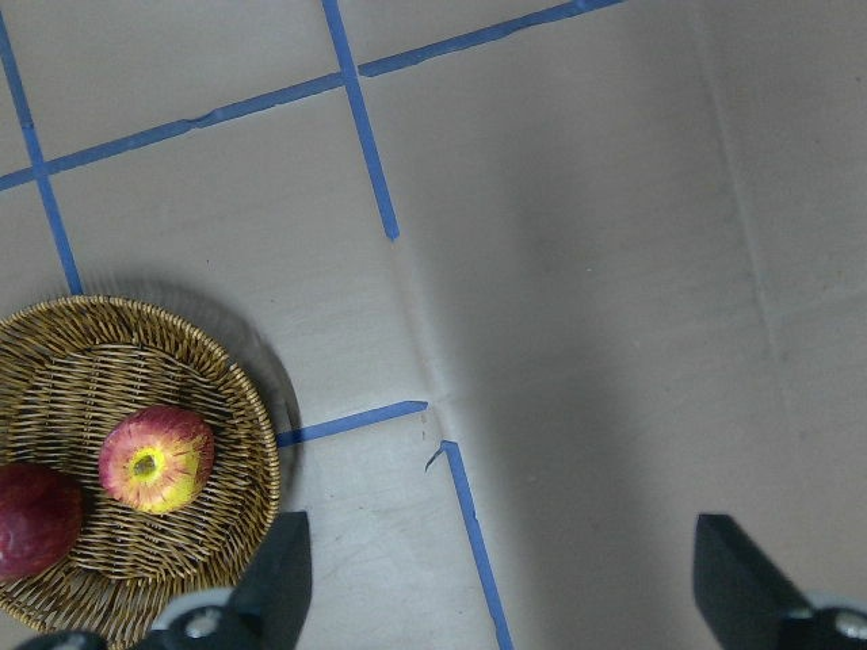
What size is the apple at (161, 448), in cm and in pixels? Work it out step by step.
True size: about 6.6 cm
Edge pixels: (132, 507), (181, 409)
Size in pixels = sqrt((181 - 132)^2 + (507 - 409)^2) = 110 px
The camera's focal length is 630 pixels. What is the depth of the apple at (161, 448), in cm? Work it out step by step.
Depth = focal length * true size / size in pixels = 630 * 6.6 / 110 = 37.8 cm
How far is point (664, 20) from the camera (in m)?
0.427
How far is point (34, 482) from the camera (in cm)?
42.0
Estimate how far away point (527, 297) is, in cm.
44.7
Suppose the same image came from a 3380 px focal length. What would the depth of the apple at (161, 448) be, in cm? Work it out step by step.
Depth = focal length * true size / size in pixels = 3380 * 6.6 / 110 = 202.8 cm
